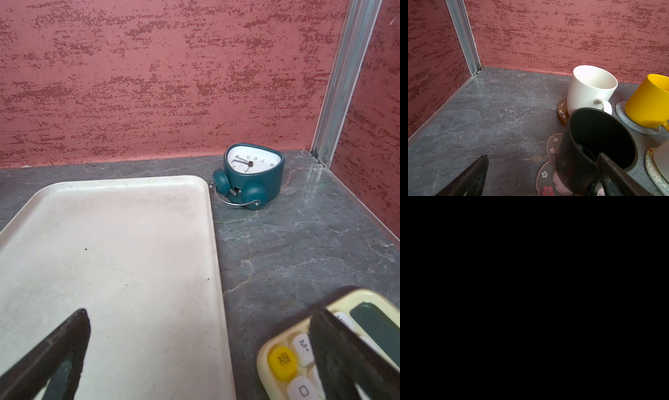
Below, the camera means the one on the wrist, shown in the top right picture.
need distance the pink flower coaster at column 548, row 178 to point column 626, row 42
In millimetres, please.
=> 451mm
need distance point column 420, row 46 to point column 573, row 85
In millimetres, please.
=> 363mm
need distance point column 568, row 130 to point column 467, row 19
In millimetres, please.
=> 454mm
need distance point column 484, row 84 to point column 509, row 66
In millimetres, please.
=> 144mm
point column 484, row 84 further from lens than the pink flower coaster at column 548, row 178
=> yes
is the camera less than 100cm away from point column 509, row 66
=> yes
